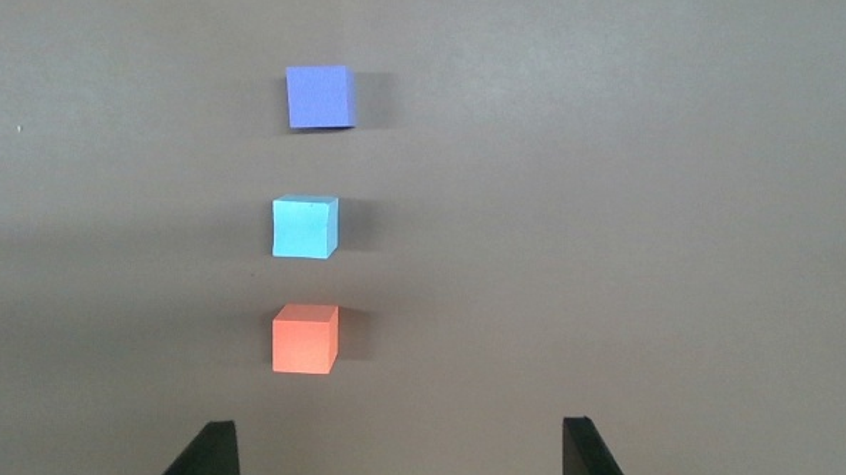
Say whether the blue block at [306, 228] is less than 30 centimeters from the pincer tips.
no
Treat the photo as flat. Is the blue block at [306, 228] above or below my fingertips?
above
